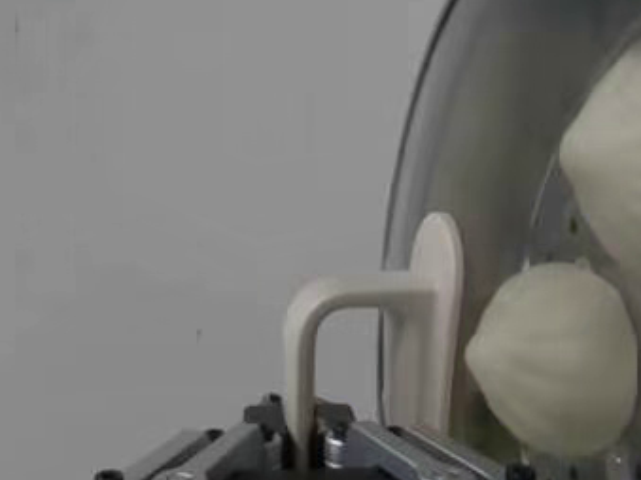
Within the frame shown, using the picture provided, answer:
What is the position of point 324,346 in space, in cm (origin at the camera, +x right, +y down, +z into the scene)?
(0.2, 8.6, 49.9)

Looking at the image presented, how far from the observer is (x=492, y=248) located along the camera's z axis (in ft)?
0.965

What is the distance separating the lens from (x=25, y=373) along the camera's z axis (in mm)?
459

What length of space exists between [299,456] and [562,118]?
0.558 ft

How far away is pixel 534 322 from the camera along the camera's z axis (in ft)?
0.806

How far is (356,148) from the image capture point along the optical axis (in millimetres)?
484

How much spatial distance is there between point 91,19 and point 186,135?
0.106 m

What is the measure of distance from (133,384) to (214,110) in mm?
221

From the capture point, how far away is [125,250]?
1.514 feet

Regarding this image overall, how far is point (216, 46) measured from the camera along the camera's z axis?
457 millimetres

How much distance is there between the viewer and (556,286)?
0.820 ft

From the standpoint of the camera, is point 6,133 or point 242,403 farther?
point 242,403

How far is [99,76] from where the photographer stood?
0.446 m

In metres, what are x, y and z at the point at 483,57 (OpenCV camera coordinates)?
(0.062, -0.070, 0.250)

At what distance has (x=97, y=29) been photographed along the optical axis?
44.2 cm

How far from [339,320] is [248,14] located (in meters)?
0.242

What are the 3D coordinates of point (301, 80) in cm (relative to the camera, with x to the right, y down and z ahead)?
(-1.6, -11.9, 47.1)

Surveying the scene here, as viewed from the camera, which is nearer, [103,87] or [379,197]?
[103,87]

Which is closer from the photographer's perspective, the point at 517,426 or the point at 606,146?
the point at 606,146

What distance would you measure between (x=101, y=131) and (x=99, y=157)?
19 mm

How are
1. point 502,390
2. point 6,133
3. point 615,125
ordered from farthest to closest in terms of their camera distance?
point 6,133 > point 502,390 > point 615,125

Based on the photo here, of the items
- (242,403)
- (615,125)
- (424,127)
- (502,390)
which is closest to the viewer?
(615,125)

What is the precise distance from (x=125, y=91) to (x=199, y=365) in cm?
21.6
